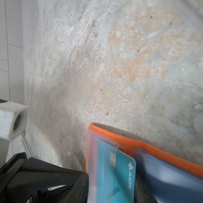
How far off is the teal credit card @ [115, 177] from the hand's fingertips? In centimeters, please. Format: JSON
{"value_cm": 1}
